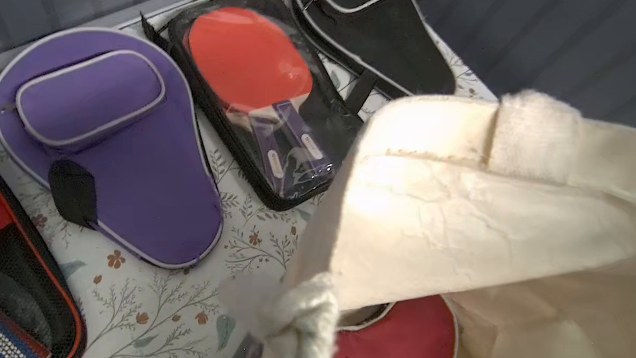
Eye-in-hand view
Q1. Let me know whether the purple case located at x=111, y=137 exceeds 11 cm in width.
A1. yes

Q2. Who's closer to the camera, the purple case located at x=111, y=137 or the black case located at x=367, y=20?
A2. the purple case

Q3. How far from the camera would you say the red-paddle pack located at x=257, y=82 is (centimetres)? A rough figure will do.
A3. 43 cm

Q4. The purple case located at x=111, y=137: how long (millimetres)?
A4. 282 mm

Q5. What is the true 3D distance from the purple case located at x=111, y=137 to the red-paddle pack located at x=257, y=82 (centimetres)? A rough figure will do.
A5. 18 cm

